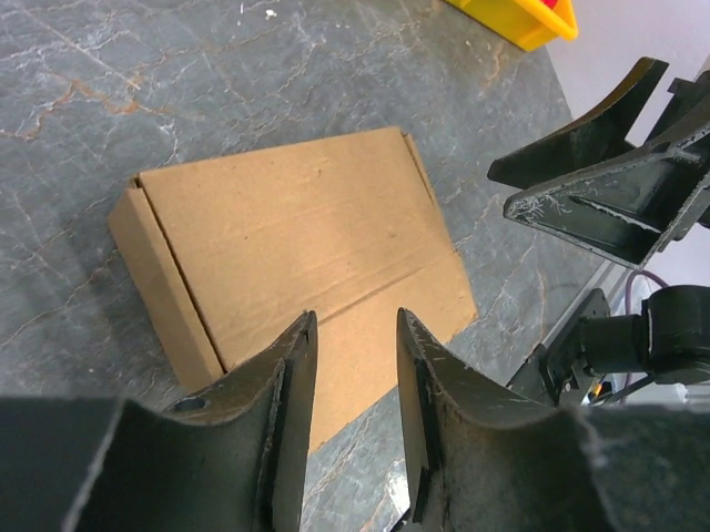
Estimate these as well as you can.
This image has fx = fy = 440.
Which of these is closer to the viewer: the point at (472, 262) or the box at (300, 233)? The box at (300, 233).
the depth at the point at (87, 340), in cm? 19.5 centimetres.
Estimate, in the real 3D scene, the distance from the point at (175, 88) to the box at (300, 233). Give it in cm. 12.0 centimetres.
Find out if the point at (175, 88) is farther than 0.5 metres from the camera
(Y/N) N.
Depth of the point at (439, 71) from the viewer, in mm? 435 millimetres.
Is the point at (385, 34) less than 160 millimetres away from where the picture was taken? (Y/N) N.
